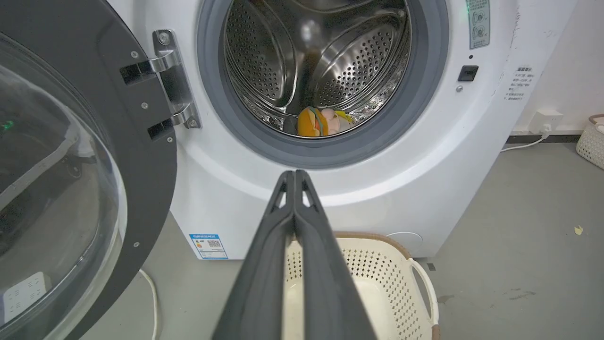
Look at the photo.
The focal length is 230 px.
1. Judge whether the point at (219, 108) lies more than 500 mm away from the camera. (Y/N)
N
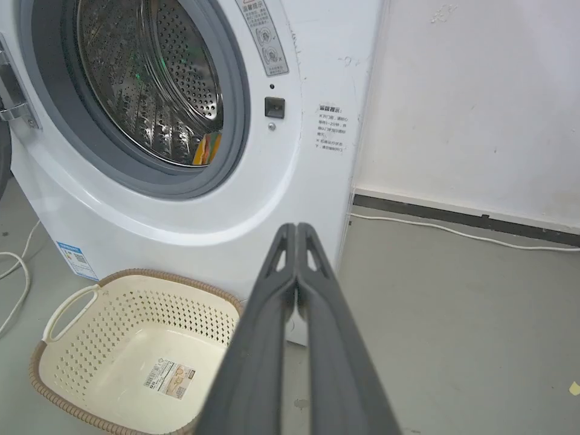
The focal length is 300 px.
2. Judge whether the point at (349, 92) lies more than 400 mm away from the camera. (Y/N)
N
